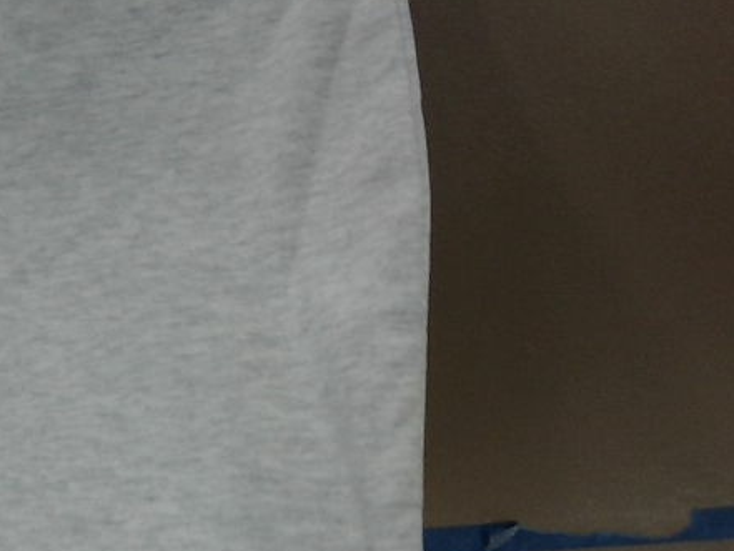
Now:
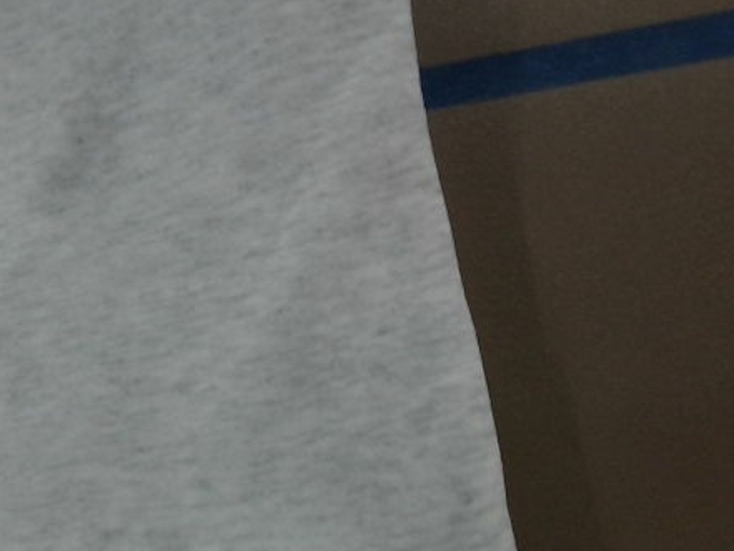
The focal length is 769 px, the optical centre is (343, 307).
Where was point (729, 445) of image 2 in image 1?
out of view
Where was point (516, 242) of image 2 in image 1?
out of view
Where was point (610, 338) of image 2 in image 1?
out of view
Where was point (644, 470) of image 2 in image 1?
out of view
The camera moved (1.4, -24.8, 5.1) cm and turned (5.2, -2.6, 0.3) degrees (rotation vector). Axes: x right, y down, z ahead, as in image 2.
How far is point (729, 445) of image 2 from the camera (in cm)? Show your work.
Match in image 1: out of view, so can't triangulate
Depth by eye ≈ 17.0 cm
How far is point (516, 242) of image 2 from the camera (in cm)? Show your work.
Match in image 1: out of view, so can't triangulate
Depth by eye ≈ 17.7 cm
